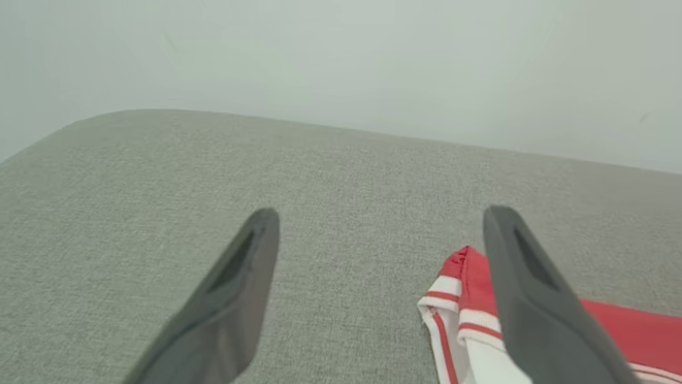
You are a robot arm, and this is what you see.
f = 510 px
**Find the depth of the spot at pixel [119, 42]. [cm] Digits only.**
64.8

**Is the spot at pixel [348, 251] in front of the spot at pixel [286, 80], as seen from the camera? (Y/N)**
Y

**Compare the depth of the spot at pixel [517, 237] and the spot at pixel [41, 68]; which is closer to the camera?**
spot at pixel [517, 237]

